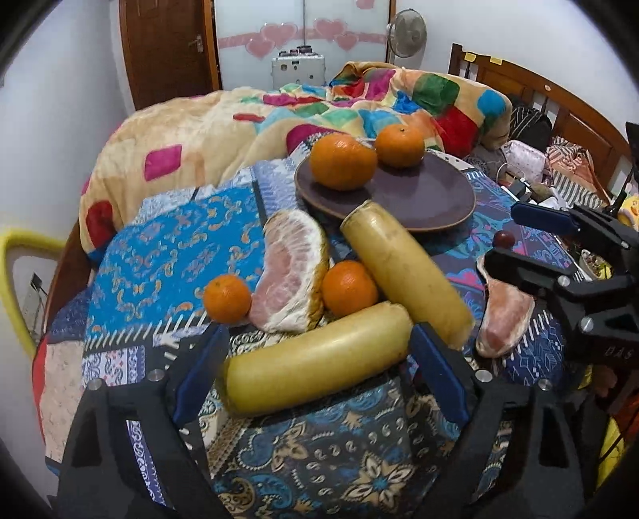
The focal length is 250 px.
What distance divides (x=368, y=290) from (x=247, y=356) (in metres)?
0.078

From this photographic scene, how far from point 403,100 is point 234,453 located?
853 millimetres

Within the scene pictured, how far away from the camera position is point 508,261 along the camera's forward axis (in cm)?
9.9

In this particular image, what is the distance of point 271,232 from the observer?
0.202 metres

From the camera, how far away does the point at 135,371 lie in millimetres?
125

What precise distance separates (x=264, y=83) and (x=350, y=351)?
2081mm

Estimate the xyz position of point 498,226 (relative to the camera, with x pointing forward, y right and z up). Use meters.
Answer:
(0.217, 0.196, 0.034)

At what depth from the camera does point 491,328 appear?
0.127 metres

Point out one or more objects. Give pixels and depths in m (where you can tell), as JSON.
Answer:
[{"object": "wooden headboard", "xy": [559, 104]}, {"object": "dark purple plate", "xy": [423, 196], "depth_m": 0.243}, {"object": "large pomelo wedge", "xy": [292, 272], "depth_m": 0.162}, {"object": "crumpled colourful blanket", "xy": [240, 124], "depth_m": 0.464}]

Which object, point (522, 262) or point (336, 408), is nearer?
point (522, 262)

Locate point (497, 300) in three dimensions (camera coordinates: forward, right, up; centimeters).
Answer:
(14.0, 12.6, -3.1)

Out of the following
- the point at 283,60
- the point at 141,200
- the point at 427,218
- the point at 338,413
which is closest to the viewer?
the point at 338,413

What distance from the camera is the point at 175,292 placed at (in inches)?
6.86

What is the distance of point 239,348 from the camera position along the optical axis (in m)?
0.144

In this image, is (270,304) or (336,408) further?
(270,304)

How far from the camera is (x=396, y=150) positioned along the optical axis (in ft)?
0.842

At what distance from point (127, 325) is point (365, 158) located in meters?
0.258

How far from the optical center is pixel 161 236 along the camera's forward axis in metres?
0.219
